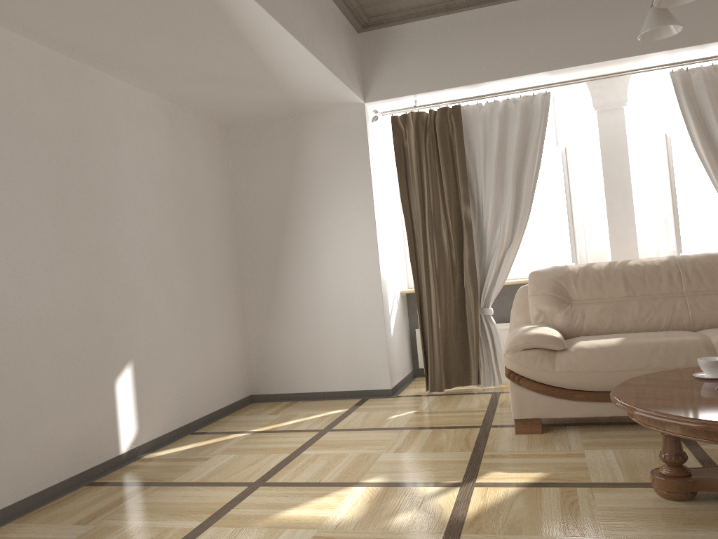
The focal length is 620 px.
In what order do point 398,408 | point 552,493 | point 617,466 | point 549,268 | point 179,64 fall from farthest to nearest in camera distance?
point 398,408
point 549,268
point 179,64
point 617,466
point 552,493

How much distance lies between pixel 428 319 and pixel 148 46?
2.73 m

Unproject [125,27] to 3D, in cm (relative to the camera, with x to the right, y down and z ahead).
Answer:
(-118, -122, 314)

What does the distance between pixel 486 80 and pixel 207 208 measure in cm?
231

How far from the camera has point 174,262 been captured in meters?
4.26

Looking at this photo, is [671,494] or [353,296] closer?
[671,494]

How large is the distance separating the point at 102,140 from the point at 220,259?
1465 mm

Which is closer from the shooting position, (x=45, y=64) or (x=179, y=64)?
(x=45, y=64)

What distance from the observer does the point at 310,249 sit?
5005mm

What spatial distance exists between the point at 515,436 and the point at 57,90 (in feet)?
10.1

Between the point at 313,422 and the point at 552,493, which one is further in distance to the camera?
the point at 313,422

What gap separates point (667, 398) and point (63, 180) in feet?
9.99

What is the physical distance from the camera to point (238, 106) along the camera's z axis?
465 cm

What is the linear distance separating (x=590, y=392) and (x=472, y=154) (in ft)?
7.21

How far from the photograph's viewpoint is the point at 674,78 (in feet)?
14.5

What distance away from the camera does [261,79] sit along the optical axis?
161 inches

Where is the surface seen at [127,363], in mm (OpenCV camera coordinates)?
(-1369, 559, 3685)

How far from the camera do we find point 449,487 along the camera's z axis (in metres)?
2.68

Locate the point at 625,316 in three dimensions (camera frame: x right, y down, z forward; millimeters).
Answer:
(1597, 279, 3721)

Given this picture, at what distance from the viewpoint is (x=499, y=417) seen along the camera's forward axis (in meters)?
3.83

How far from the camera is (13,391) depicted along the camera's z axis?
2.88m

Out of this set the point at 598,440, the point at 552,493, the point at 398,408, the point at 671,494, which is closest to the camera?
the point at 671,494

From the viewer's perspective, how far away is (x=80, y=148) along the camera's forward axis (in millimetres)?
3464
